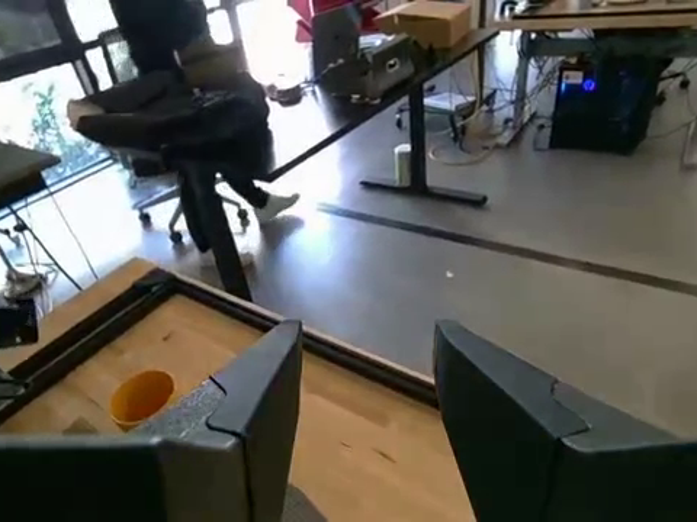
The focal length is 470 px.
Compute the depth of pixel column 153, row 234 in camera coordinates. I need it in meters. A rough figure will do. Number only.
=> 2.75
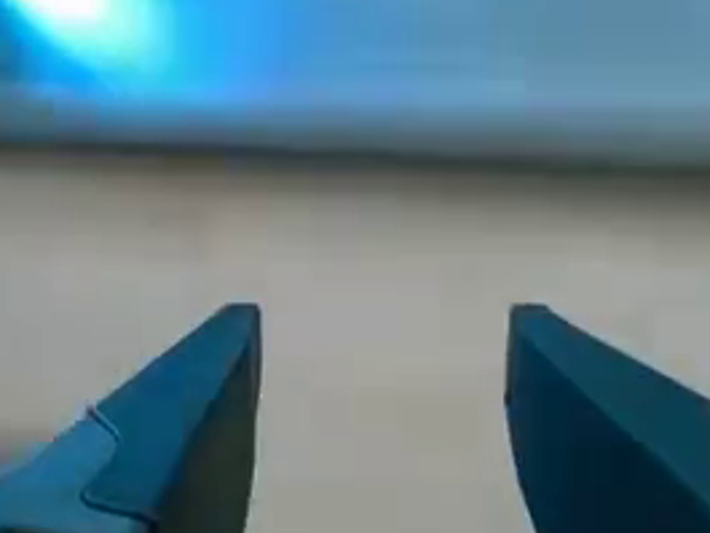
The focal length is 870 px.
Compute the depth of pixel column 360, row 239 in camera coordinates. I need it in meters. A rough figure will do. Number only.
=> 0.45
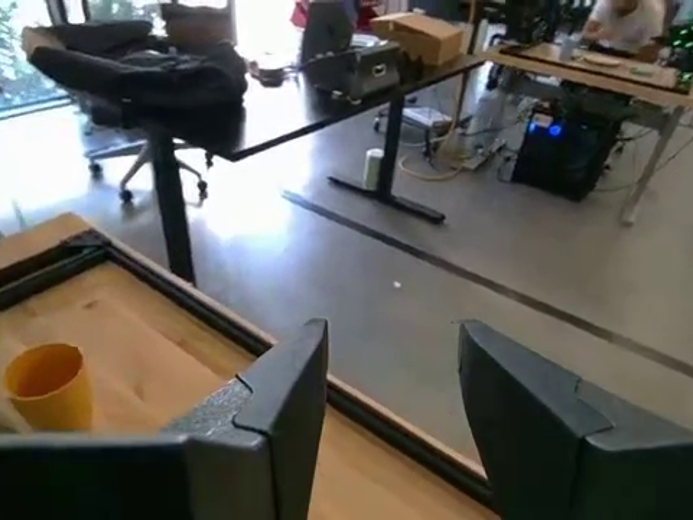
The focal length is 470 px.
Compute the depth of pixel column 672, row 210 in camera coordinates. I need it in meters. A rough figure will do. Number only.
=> 2.92
